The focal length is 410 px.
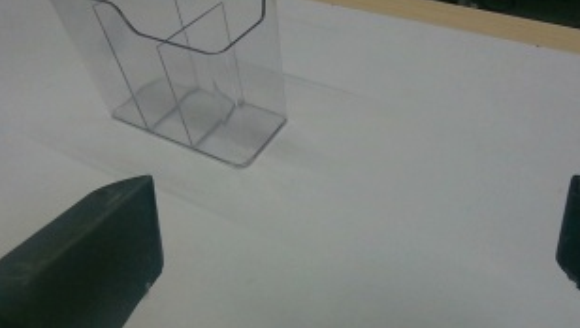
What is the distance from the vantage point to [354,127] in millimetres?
291

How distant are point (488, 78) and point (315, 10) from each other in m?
0.186

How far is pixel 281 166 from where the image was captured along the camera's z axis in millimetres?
270

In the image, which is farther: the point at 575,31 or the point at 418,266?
the point at 575,31

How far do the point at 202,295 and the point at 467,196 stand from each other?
0.163m

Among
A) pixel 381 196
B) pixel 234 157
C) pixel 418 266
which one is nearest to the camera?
pixel 418 266

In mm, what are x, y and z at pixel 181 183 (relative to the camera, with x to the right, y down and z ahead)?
(-68, 13, 266)

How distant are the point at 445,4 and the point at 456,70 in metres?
0.158

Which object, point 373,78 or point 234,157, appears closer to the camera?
point 234,157

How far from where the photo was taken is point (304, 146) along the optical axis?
282mm

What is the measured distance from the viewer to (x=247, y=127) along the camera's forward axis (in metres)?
0.259

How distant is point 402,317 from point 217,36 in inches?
7.74

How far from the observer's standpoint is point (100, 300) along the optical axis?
69 mm

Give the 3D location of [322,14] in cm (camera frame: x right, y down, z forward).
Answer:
(3.4, -15.0, 40.8)

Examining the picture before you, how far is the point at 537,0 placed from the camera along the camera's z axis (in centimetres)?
161.1

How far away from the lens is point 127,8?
25.5 centimetres

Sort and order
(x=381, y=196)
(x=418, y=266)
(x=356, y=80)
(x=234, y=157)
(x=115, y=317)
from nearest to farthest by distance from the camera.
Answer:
(x=115, y=317), (x=418, y=266), (x=381, y=196), (x=234, y=157), (x=356, y=80)

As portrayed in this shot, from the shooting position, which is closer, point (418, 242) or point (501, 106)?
point (418, 242)

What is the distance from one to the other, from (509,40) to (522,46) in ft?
0.043

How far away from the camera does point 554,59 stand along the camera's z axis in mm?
330

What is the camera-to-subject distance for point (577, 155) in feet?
0.848

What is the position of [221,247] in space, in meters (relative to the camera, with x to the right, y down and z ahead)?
(-0.038, 0.047, 0.232)

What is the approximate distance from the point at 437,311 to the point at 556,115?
0.186 meters
